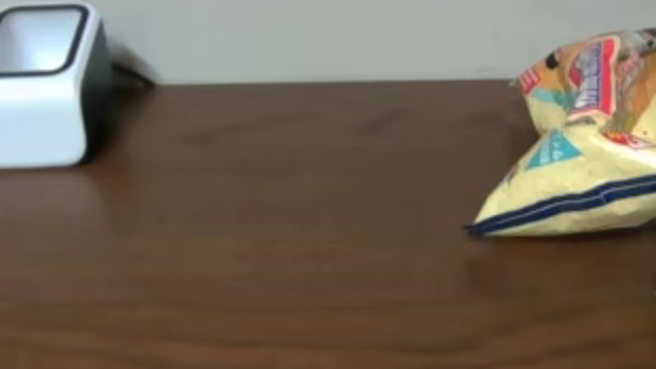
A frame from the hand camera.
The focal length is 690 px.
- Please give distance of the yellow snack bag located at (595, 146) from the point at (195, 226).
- 24.2 centimetres
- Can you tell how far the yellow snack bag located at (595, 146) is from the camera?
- 36.3 centimetres
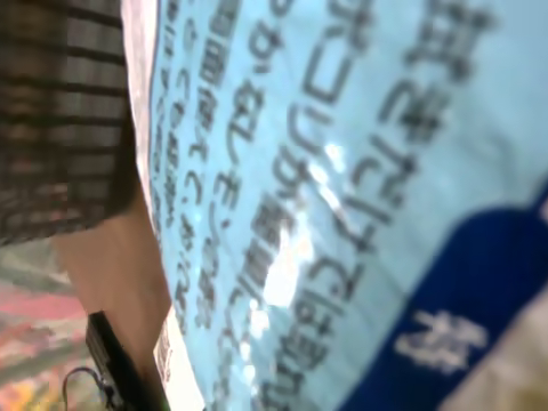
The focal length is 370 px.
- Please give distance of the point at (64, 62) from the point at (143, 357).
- 39.0 centimetres
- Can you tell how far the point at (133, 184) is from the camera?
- 50.3 centimetres
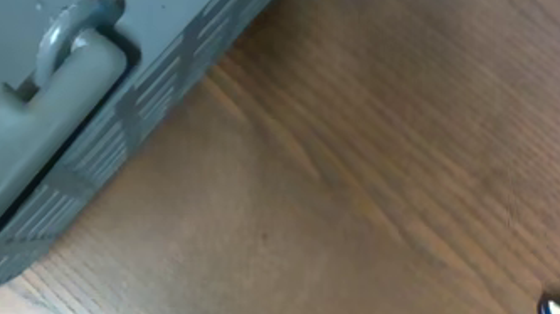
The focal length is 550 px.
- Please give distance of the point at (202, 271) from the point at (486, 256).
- 19.8 centimetres
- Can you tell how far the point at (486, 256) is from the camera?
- 40.3 centimetres
